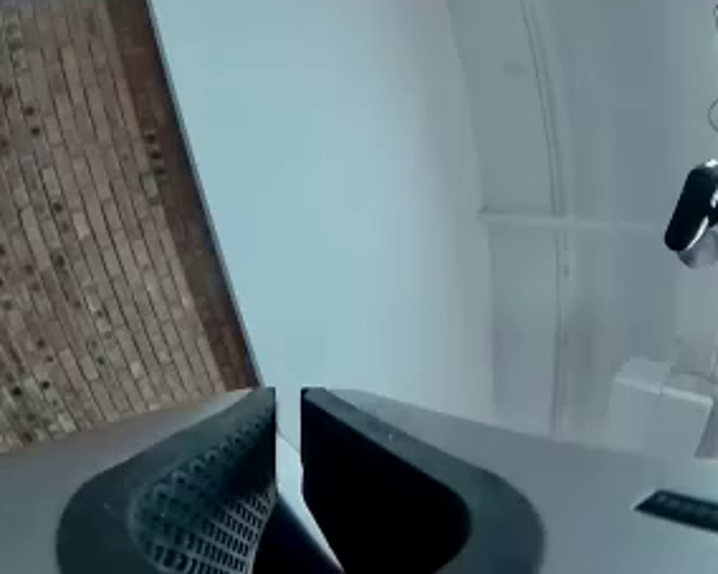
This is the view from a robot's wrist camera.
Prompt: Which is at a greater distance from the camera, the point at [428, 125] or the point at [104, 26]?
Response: the point at [428, 125]

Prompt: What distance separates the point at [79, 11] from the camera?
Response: 33.4 inches

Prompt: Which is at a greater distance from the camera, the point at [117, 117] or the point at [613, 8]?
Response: the point at [613, 8]

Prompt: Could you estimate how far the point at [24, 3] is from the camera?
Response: 28.3 inches

